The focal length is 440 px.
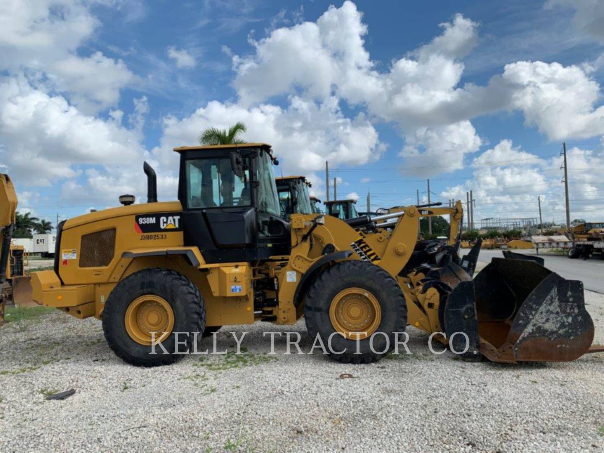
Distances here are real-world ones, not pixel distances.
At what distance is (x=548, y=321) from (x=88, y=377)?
5151 millimetres

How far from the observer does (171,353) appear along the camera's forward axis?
5340mm

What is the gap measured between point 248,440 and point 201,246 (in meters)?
2.82

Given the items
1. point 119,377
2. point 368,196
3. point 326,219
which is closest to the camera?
point 119,377

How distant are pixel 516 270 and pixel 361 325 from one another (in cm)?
214

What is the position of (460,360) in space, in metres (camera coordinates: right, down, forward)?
(1.87, 1.58, 5.15)

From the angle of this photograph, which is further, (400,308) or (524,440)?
(400,308)

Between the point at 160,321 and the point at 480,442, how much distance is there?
384 cm

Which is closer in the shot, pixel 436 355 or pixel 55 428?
pixel 55 428

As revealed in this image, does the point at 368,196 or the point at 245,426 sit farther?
the point at 368,196

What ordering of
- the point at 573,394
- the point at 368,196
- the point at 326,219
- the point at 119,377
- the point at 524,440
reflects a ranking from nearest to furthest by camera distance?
the point at 524,440, the point at 573,394, the point at 119,377, the point at 326,219, the point at 368,196

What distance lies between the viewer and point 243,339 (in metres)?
6.68

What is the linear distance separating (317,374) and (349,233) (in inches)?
76.1

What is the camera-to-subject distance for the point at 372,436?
133 inches

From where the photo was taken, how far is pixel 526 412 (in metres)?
3.66

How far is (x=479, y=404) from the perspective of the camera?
3855 mm

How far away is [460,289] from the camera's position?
5.10 meters

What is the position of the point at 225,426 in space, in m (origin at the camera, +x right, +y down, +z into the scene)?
(-0.63, 1.65, 3.58)

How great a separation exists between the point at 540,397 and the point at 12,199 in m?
7.33

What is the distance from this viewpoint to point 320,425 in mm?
3572

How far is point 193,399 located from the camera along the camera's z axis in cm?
420

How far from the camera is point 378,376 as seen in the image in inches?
186

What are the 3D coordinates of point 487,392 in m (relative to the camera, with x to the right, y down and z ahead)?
(1.75, 1.57, 4.11)
